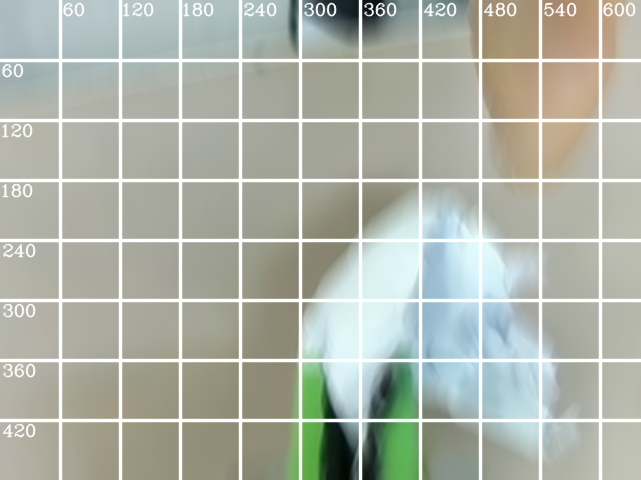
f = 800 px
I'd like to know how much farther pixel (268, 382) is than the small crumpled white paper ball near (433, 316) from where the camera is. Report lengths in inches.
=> 0.9
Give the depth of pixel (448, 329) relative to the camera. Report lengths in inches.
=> 6.0
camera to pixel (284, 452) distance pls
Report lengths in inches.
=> 7.0
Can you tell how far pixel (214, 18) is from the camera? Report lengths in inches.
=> 40.2
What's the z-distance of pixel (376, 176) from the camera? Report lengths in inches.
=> 6.7
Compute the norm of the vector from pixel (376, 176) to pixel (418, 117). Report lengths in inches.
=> 0.6
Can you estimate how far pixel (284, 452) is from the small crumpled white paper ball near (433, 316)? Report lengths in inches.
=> 2.0
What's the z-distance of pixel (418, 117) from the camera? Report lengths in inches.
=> 6.7
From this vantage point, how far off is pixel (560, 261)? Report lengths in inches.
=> 6.8
